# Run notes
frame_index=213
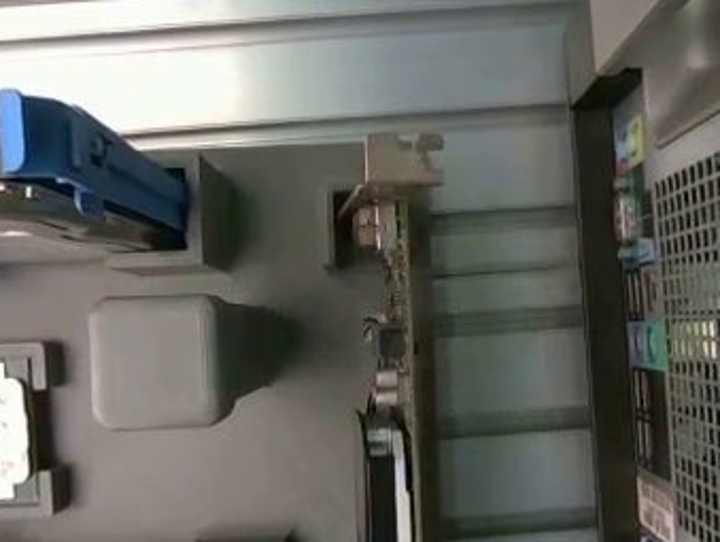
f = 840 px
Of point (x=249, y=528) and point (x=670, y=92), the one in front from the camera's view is point (x=670, y=92).
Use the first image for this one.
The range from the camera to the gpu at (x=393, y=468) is 0.240 m.
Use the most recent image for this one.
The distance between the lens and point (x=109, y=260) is 0.284 m.
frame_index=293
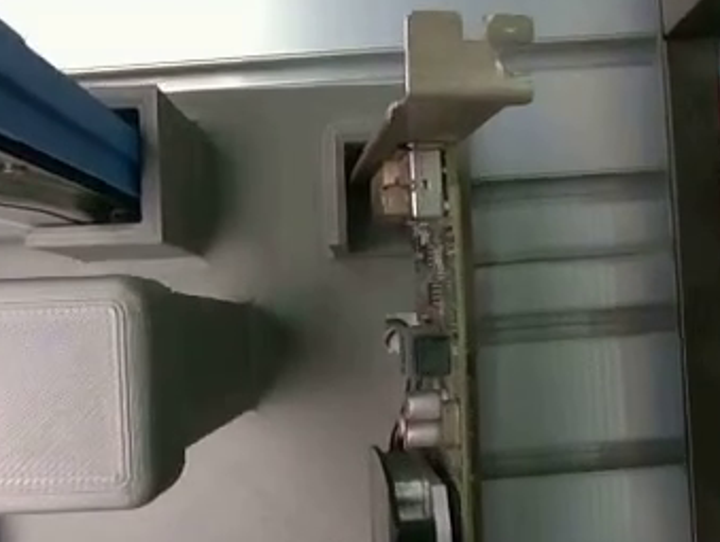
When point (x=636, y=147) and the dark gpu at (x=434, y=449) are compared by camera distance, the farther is point (x=636, y=147).
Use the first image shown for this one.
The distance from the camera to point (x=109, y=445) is 0.320 m.
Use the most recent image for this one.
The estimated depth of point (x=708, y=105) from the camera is 0.225 m.
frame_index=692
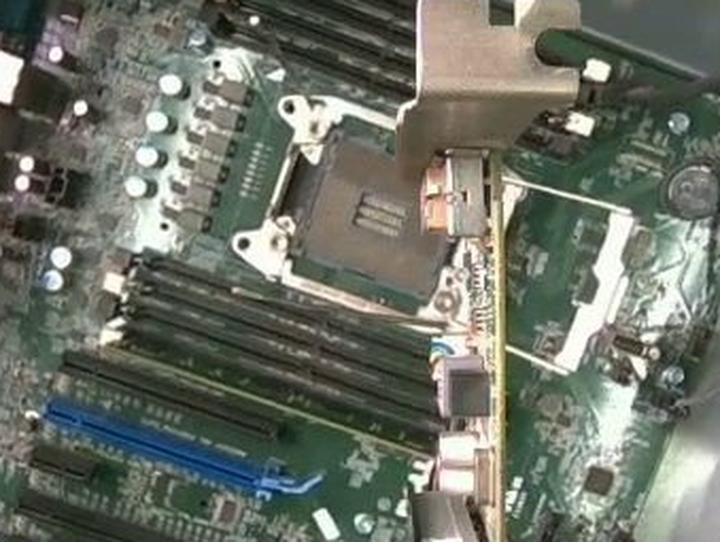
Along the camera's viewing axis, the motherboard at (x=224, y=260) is 0.338 m out.
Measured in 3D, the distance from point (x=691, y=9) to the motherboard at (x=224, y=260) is 0.192 m.
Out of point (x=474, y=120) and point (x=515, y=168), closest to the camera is point (x=474, y=120).
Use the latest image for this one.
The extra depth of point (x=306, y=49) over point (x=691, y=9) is 0.065 m.
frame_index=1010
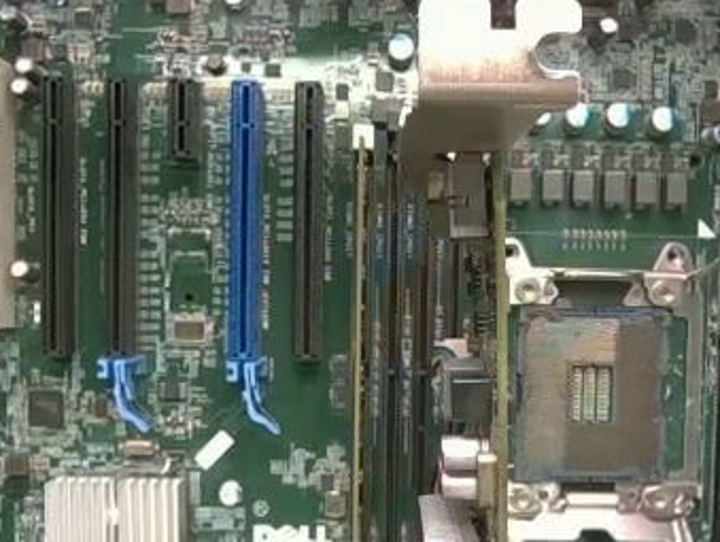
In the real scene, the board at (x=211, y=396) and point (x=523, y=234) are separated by 0.117 m, point to point.
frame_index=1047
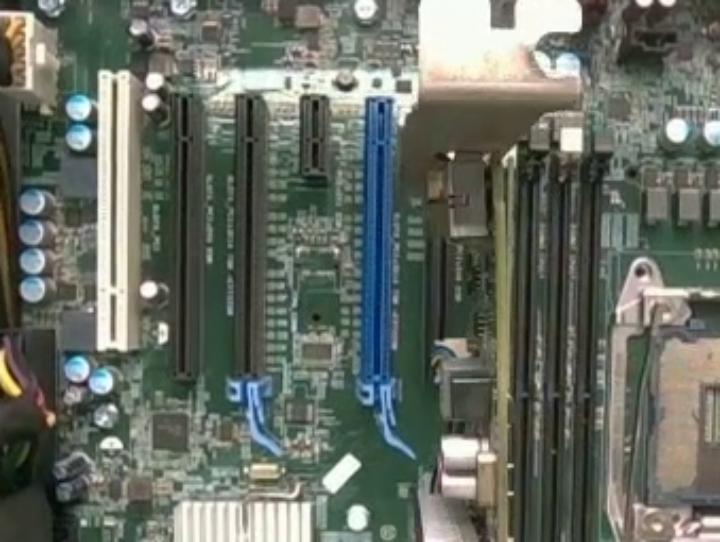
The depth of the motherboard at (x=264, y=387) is 0.266 m.
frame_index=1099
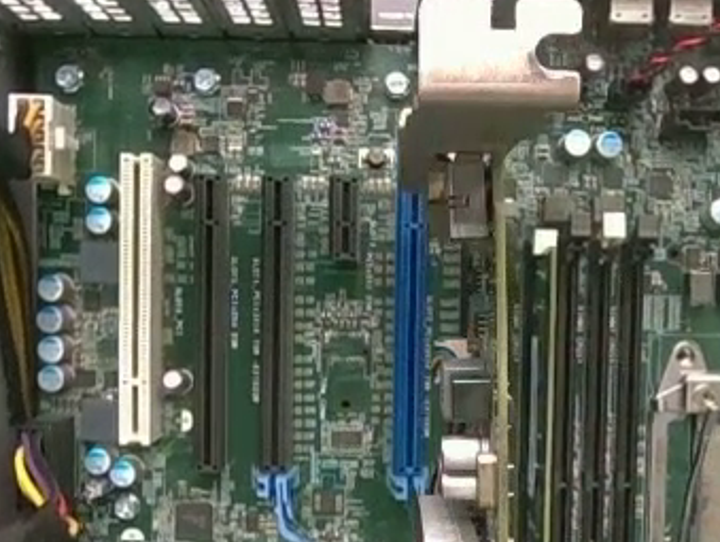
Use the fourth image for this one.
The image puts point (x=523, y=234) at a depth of 0.279 m.
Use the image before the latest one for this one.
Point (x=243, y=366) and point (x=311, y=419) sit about 0.028 m from each other.
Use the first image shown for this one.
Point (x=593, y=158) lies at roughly 0.305 m from the camera.
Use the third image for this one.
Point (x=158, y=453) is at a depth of 0.334 m.
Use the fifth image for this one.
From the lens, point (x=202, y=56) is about 0.277 m away.
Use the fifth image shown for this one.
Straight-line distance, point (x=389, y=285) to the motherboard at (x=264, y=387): 0.051 m.
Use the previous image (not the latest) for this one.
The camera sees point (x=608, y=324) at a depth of 0.270 m.
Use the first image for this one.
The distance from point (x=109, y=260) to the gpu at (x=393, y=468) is 0.119 m.
